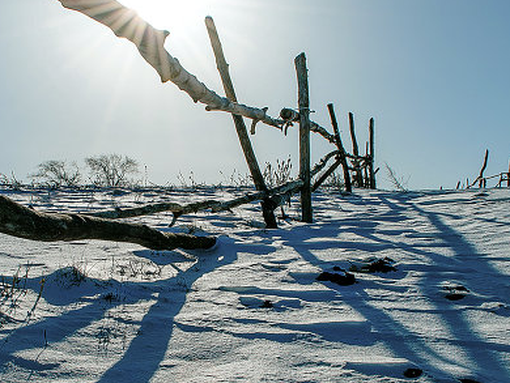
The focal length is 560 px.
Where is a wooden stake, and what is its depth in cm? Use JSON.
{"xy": [239, 124], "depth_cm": 313.2}
